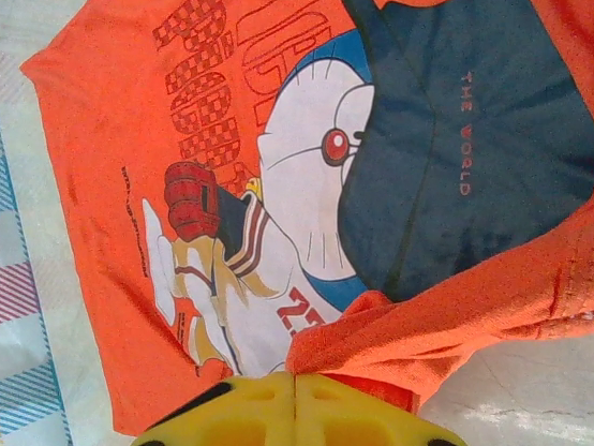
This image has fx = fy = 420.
For the spot at [564, 378] versus the spot at [11, 196], closer to the camera is the spot at [564, 378].
The spot at [326, 149] and the spot at [234, 150] differ in depth, and the closer of them is the spot at [326, 149].
A string stretched from the spot at [234, 150] to the spot at [11, 196] would measure 0.571 metres.
